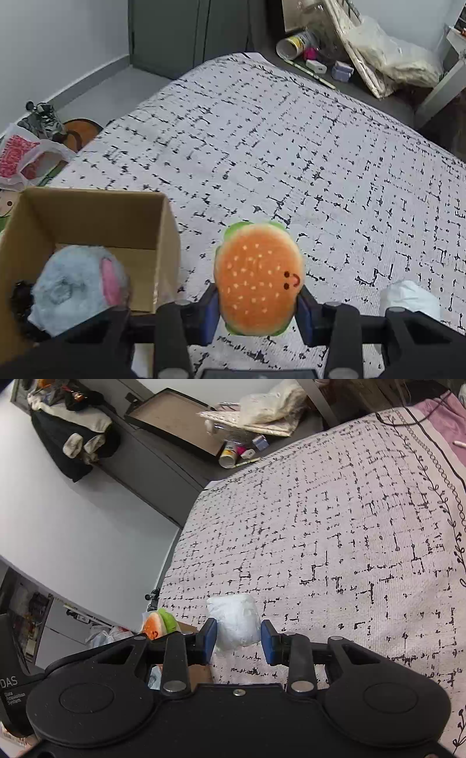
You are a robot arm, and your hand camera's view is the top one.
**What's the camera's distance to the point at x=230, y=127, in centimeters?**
It's about 44.8 centimeters away.

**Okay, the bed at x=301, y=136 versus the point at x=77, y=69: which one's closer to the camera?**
I'd say the bed at x=301, y=136.

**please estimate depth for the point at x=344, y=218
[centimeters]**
About 35.2 centimeters from the camera.

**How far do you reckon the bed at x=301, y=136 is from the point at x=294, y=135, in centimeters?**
I'd say 1.2 centimeters.

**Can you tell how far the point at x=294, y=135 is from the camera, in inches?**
The point at x=294, y=135 sits about 17.7 inches away.

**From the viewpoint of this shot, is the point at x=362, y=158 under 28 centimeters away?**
no

